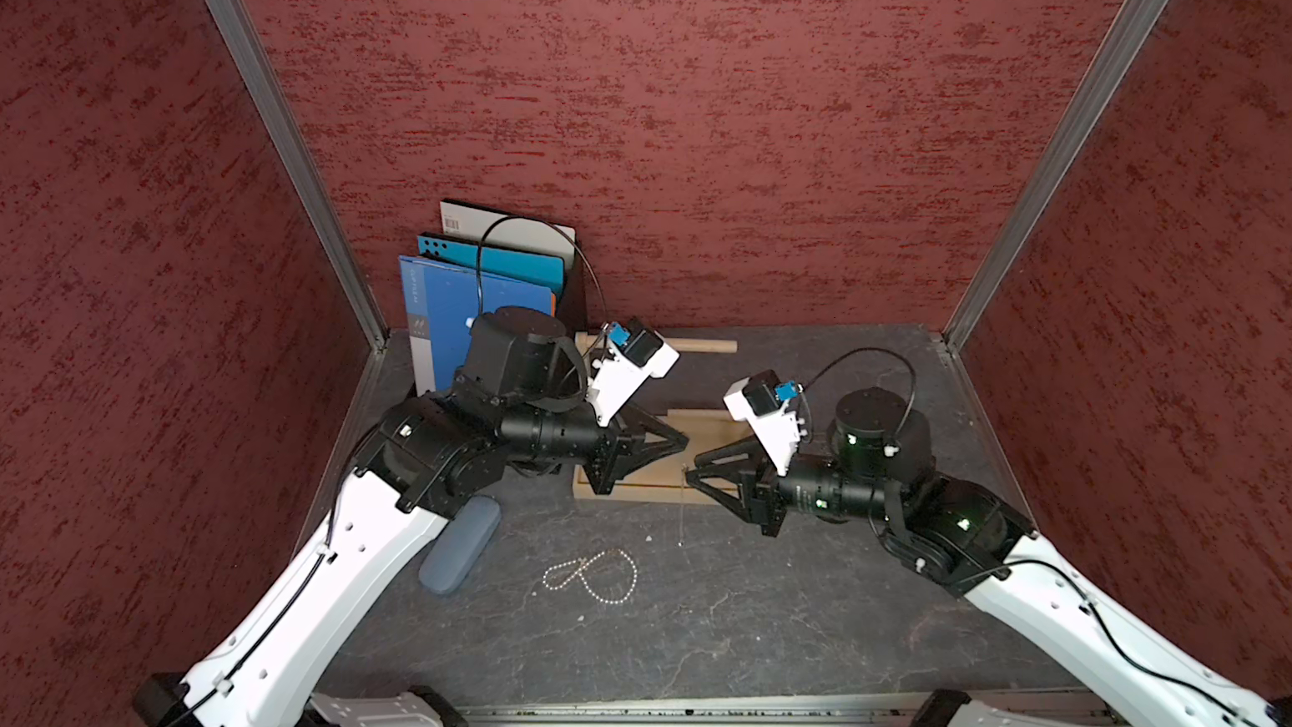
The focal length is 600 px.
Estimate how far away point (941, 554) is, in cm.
47.1
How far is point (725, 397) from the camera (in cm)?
56.1
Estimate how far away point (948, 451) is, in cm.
106.3
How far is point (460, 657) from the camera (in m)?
0.839
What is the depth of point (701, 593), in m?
0.900
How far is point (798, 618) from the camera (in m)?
0.877
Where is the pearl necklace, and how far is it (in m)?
(611, 578), 0.912 m
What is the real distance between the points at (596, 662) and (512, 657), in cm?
11.6
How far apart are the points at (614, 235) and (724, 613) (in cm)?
65.7
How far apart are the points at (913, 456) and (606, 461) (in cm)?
24.8
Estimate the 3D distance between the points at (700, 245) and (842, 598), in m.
0.636
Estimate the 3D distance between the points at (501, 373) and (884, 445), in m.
0.304
